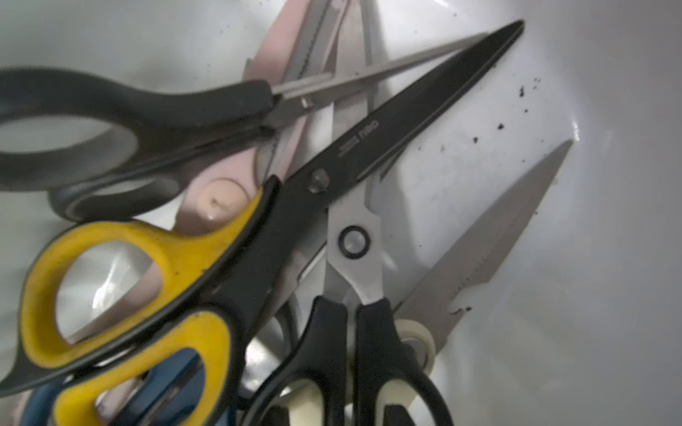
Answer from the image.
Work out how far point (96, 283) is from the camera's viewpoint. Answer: roughly 12.1 centimeters
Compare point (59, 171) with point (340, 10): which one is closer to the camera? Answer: point (59, 171)
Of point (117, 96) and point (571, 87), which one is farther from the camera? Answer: point (571, 87)
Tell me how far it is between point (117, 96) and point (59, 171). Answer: roughly 2.4 centimeters
